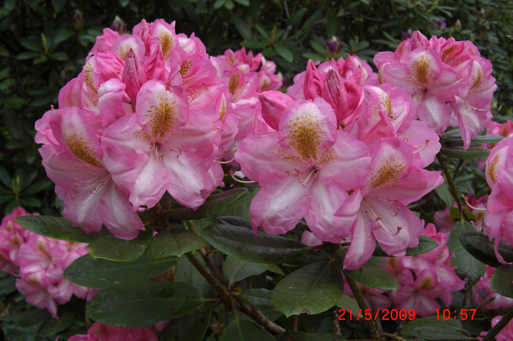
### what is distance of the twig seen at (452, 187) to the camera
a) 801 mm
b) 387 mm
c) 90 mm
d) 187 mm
b

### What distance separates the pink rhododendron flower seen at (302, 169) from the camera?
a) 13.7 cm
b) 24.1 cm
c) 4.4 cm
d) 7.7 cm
b

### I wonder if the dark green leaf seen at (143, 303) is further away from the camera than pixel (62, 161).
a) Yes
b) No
a

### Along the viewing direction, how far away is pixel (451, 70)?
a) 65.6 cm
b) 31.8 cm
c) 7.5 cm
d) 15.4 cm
b

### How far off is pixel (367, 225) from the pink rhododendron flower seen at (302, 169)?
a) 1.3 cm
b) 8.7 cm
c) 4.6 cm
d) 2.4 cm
c

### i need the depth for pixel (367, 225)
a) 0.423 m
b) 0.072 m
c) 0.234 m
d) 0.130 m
c

